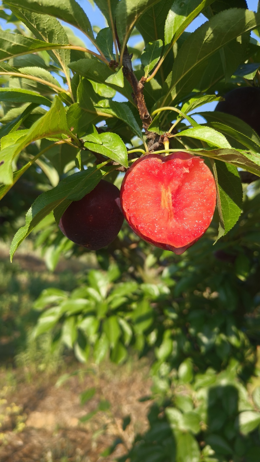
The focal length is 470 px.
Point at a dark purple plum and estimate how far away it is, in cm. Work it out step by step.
Position in the image: (94, 217)
Edges: (73, 241), (118, 189)
Span in the image = √((118 − 73)² + (241 − 189)²) = 69 px
Real span ≈ 4.7 cm
Distance from the camera = focal length × real span / span in the image = 470 × 4.7 / 69 = 32.0 cm
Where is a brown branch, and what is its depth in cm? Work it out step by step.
Position in the image: (135, 85)
Edges: (115, 25), (148, 126)
Span in the image = √((148 − 115)² + (126 − 25)²) = 106 px
Real span ≈ 6.6 cm
Distance from the camera = focal length × real span / span in the image = 470 × 6.6 / 106 = 29.3 cm
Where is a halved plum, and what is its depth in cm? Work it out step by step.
Position in the image: (169, 199)
Edges: (157, 154), (183, 252)
Span in the image = √((183 − 157)² + (252 − 154)²) = 101 px
Real span ≈ 6.1 cm
Distance from the camera = focal length × real span / span in the image = 470 × 6.1 / 101 = 28.4 cm
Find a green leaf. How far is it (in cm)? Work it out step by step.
Position in the image: (57, 198)
Edges: (10, 249), (103, 164)
Span in the image = √((103 − 10)² + (249 − 164)²) = 126 px
Real span ≈ 7.3 cm
Distance from the camera = focal length × real span / span in the image = 470 × 7.3 / 126 = 27.2 cm
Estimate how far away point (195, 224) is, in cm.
28.2
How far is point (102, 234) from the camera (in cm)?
32.5
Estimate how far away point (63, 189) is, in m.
0.274
